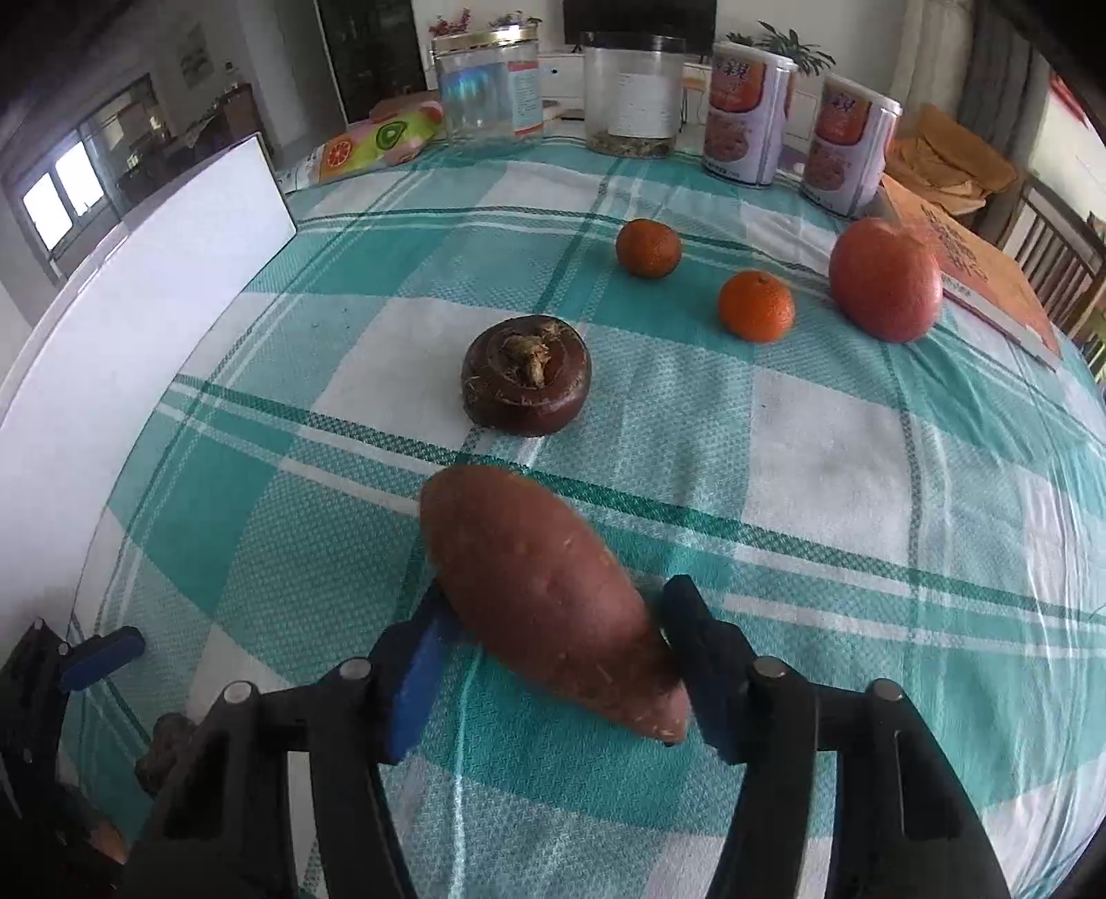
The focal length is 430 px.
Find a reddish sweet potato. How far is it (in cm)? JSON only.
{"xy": [547, 602], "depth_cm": 8.9}
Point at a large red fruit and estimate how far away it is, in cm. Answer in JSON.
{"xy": [885, 281], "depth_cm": 14.2}
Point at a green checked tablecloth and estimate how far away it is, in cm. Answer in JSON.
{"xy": [830, 485], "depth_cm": 13.4}
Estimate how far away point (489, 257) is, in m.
0.205
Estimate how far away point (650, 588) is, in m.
0.123
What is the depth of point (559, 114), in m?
0.292
